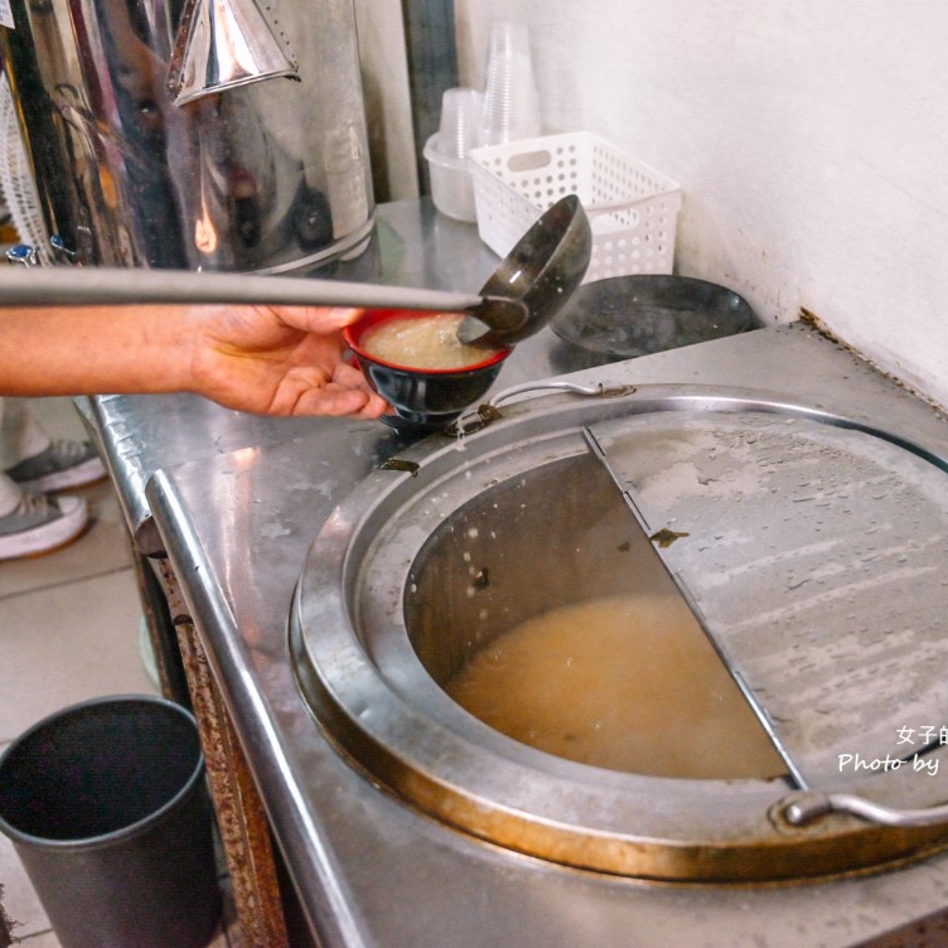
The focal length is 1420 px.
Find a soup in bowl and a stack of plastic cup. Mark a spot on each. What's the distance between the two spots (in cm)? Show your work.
Soup in bowl: pixel (422, 363), depth: about 110.6 cm
Stack of plastic cup: pixel (454, 154), depth: about 158.7 cm
Offset in the image plane: about 27.1 cm
Depth offset = 158.7 - 110.6 = 48.1 cm
Distance = sqrt(offset in the image plane^2 + depth offset^2) = sqrt(27.1^2 + 48.1^2) = 55.2 cm
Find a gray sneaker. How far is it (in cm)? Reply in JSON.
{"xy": [11, 532], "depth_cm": 211.6}
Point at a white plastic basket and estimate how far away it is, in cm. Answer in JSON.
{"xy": [596, 184], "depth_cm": 150.5}
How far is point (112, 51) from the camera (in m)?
1.22
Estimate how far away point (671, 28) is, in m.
1.32
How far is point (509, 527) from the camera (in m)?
1.09
